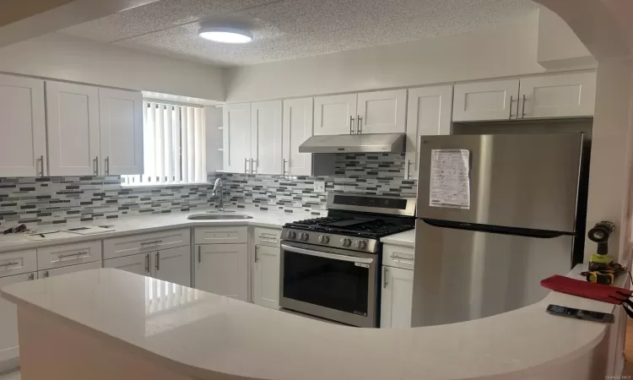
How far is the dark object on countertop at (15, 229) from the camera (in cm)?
319.1
